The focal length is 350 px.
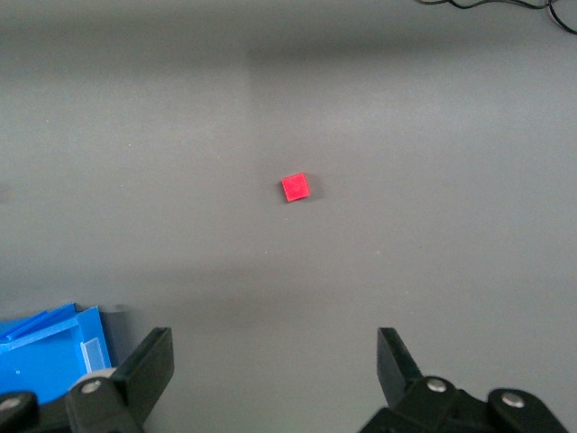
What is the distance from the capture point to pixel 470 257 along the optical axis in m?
0.585

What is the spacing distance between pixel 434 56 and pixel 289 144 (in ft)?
0.866

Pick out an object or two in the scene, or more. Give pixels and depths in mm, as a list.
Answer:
- blue bin (45,348): 585 mm
- red cube (296,187): 578 mm

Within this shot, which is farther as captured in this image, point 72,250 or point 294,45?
point 72,250

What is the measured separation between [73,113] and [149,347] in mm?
604

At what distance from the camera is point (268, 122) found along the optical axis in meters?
0.573

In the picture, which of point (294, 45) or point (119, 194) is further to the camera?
point (119, 194)

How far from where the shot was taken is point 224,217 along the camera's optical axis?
60.0cm

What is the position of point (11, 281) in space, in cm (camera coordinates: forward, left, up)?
(64.5, 52.2, -12.0)

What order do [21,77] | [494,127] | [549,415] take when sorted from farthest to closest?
[21,77] > [494,127] > [549,415]

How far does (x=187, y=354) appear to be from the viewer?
0.638 metres

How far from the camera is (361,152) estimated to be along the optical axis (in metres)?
0.571

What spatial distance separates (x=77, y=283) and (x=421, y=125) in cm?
66.3

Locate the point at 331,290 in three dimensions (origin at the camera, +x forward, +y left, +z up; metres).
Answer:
(0.607, -0.070, -0.125)

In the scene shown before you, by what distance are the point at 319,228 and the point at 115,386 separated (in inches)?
19.52

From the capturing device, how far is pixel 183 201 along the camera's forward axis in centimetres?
60.1

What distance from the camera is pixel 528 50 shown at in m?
0.531

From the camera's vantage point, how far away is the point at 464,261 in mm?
586
